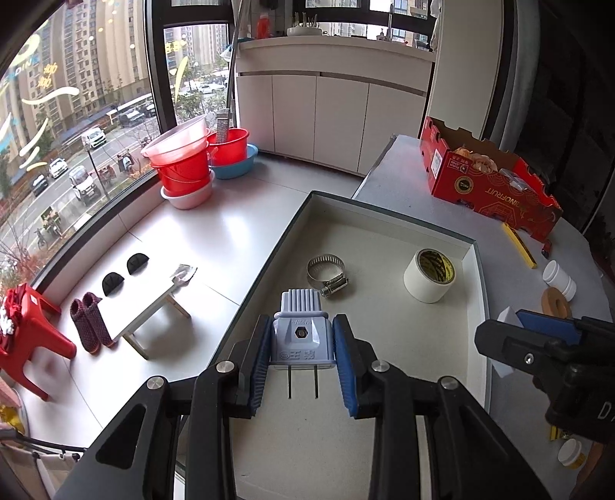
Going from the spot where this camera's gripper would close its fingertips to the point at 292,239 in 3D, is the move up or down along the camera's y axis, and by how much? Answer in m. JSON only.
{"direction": "up", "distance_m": 0.057}

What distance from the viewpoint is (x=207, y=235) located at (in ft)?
3.392

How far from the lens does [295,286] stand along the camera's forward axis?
21.3 centimetres

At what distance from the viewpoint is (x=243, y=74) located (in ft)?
3.588

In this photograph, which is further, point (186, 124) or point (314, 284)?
point (186, 124)

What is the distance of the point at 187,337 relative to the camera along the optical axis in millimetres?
714

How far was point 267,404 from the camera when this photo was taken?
0.480 ft

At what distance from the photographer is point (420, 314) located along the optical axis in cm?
19.6

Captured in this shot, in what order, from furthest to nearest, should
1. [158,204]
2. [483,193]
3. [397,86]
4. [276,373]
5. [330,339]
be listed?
[158,204] > [397,86] > [483,193] > [276,373] > [330,339]

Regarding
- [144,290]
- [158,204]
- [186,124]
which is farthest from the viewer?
[158,204]

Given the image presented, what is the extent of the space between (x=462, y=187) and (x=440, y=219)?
80 mm

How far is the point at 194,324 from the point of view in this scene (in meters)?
0.749

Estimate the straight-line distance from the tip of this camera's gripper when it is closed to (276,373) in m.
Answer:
0.060

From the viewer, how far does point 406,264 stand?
0.766 feet

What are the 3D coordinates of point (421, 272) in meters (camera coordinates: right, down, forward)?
(0.105, 0.009, 0.189)

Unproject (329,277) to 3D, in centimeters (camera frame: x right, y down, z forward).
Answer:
(2.6, 1.3, 21.6)

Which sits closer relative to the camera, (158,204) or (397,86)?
(397,86)

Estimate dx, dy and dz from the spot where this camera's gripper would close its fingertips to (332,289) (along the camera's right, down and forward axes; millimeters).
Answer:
(26, -12, 70)

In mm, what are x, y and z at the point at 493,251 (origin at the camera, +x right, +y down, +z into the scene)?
(279, -17, 260)

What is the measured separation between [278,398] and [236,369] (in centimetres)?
9.5

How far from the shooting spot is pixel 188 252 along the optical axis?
0.961m

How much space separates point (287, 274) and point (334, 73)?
118.8 cm

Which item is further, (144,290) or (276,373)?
(144,290)

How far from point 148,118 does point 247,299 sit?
1.405m

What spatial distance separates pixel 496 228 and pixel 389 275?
0.264 metres

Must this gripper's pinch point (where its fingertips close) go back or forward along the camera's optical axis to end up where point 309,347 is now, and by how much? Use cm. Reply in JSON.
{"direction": "back", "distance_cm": 2.7}

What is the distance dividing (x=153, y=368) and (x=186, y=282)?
0.366 metres
